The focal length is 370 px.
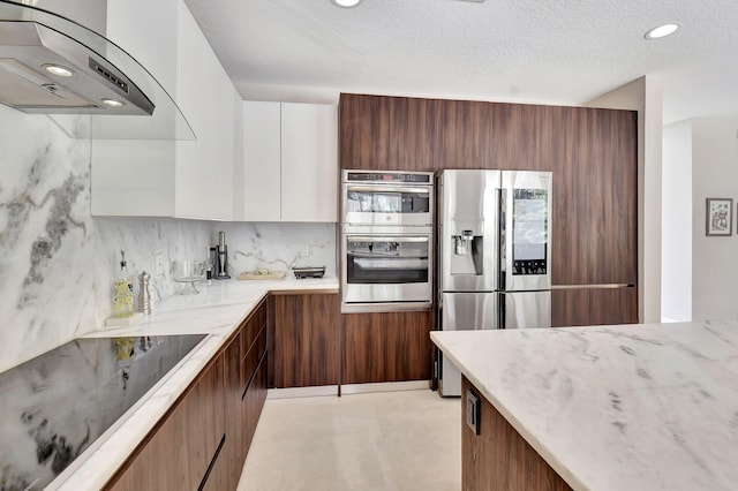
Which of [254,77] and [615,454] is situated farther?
[254,77]

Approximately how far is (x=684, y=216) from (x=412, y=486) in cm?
491

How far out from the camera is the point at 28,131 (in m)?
1.21

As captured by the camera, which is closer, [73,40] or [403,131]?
[73,40]

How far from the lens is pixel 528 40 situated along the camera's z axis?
2629 millimetres

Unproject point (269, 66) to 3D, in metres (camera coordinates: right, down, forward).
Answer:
(-0.81, -1.45, 3.03)

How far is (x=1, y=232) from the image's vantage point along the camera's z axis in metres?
1.11

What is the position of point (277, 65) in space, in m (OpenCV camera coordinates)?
(-0.74, -1.45, 3.00)

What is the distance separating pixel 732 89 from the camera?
11.9 feet

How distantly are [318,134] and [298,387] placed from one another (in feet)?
6.74

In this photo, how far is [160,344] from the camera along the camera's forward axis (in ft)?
4.47

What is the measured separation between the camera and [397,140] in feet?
9.59

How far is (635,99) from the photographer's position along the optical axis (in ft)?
11.0

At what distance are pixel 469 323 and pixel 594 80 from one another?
2470 millimetres

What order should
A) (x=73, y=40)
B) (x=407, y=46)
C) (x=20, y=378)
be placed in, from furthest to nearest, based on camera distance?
(x=407, y=46), (x=20, y=378), (x=73, y=40)

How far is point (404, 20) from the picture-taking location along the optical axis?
2.35 metres

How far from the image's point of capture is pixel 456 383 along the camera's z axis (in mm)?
2865

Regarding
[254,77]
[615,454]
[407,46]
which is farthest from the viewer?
[254,77]

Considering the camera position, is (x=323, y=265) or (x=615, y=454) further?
(x=323, y=265)

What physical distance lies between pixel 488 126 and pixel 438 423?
90.3 inches

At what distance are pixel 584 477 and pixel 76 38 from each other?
4.27 feet

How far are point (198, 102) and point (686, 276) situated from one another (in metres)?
5.67

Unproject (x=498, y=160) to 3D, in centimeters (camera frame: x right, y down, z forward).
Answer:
(107, -70, 307)
